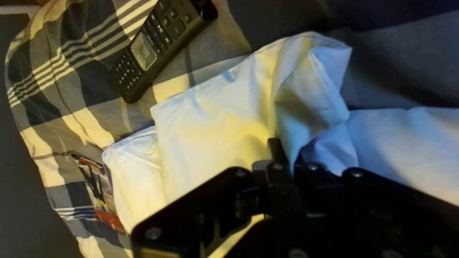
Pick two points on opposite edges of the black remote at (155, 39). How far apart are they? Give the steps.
Actual size ≈ 4.8 cm
Edge pixels: (141, 26), (174, 56)
Size in pixels = √((174 - 141)² + (56 - 26)²) = 45 px
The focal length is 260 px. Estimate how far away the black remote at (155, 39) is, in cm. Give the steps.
Depth = focal length · actual size / size in pixels = 260 · 4.8 / 45 = 27.7 cm
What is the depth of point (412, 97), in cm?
16.3
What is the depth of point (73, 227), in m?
0.674
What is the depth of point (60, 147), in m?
0.567
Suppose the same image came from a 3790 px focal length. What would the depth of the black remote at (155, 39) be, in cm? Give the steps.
Depth = focal length · actual size / size in pixels = 3790 · 4.8 / 45 = 404.3 cm
